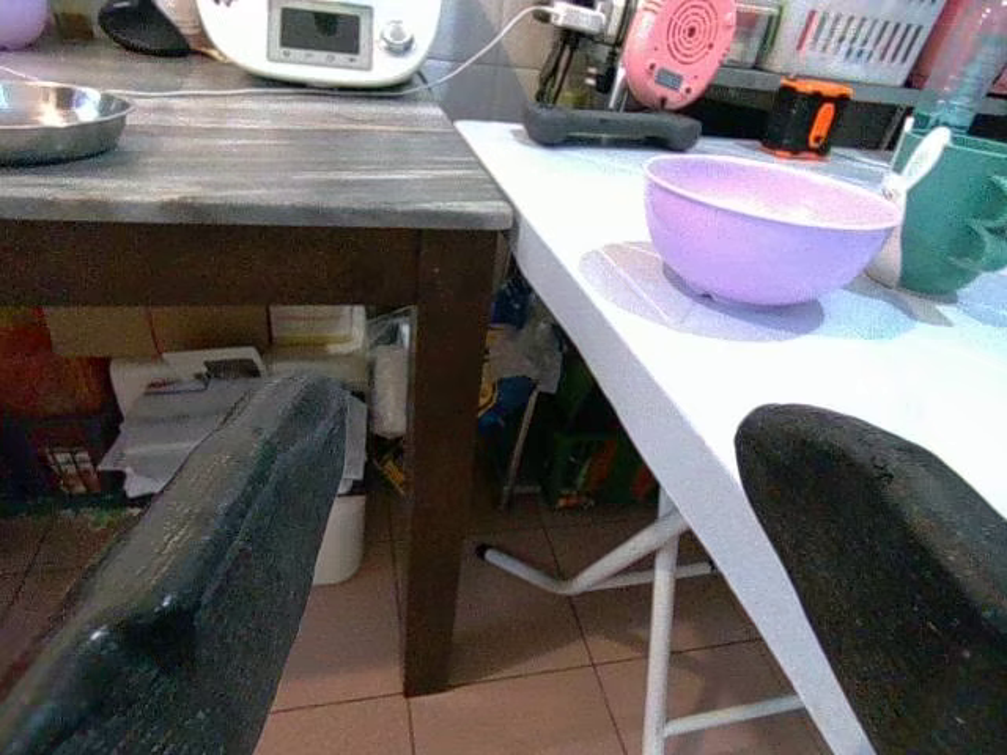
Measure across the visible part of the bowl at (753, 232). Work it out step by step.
Actual size ≈ 12.3 cm
Endpoints: (647, 216), (879, 251)
Apparent size = √((879 - 647)² + (251 - 216)²) = 235 px
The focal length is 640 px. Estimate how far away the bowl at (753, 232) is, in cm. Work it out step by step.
Distance from the camera = focal length · actual size / apparent size = 640 · 12.3 / 235 = 33.5 cm
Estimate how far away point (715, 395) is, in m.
0.292
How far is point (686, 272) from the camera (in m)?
0.371
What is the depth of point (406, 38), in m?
0.770
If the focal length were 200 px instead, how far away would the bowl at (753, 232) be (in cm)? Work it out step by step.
Distance from the camera = focal length · actual size / apparent size = 200 · 12.3 / 235 = 10.5 cm
